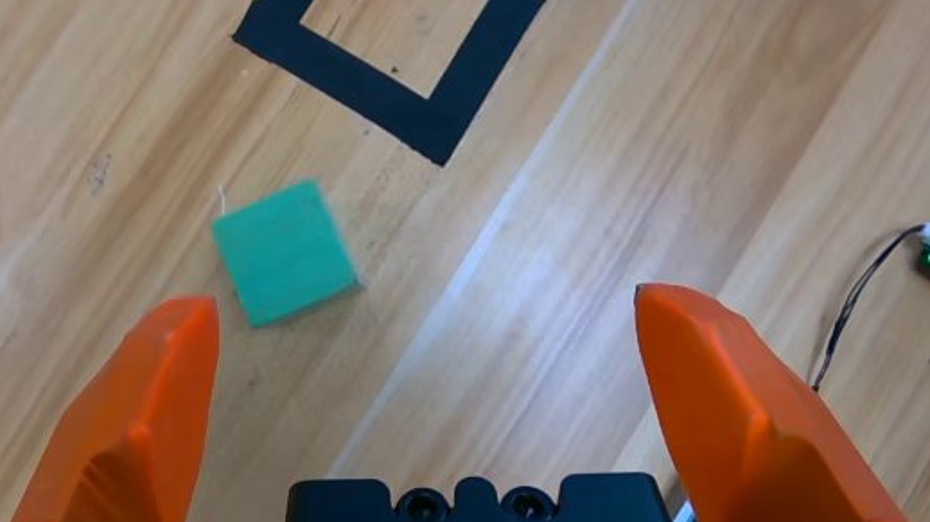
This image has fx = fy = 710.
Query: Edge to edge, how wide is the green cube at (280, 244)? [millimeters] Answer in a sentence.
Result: The breadth of the green cube at (280, 244) is about 40 millimeters.
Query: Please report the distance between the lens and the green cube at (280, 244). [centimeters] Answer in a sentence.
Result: The distance from the camera to the green cube at (280, 244) is 24.4 centimeters.
